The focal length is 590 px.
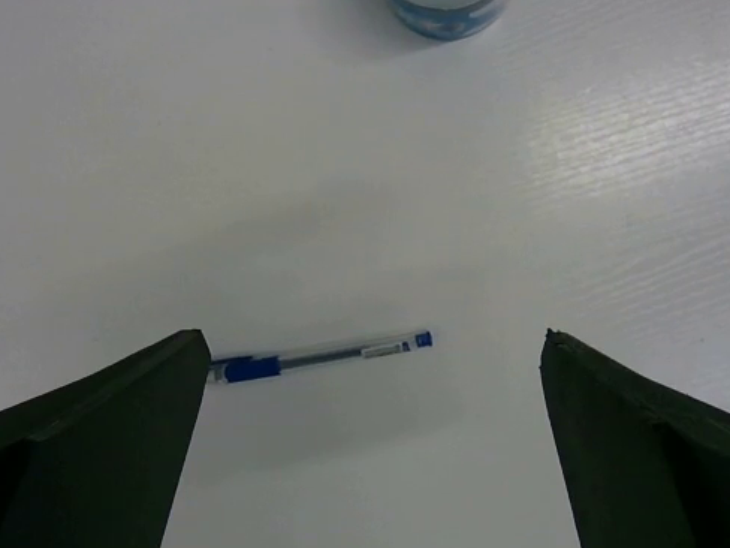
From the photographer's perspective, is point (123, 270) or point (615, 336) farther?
point (123, 270)

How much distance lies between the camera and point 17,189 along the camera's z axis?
1.099 ft

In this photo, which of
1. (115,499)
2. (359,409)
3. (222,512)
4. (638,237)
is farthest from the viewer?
(222,512)

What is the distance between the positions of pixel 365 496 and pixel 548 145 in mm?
210

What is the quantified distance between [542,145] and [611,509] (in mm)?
216

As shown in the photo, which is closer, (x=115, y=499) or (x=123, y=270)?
(x=115, y=499)

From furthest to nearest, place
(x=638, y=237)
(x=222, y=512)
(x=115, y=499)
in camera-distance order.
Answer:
(x=222, y=512) > (x=638, y=237) > (x=115, y=499)

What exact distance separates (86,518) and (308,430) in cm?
23.4

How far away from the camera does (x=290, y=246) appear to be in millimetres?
313

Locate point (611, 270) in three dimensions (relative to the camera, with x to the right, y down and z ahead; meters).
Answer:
(0.123, -0.002, 0.286)

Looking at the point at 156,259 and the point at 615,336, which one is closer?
the point at 615,336

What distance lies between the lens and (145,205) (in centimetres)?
32.3

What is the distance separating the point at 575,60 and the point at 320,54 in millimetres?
125

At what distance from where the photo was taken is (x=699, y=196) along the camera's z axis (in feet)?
0.90

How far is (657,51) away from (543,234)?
0.10 m

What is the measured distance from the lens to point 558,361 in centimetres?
13.0

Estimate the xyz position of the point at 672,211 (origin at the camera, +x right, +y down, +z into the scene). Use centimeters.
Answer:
(15.0, -3.0, 27.8)

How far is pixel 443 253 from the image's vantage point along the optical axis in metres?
0.30

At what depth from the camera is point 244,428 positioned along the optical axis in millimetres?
331

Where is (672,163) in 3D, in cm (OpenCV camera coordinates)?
(14.9, -5.3, 27.5)

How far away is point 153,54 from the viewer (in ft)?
1.02

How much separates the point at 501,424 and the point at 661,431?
236mm

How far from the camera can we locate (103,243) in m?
0.33
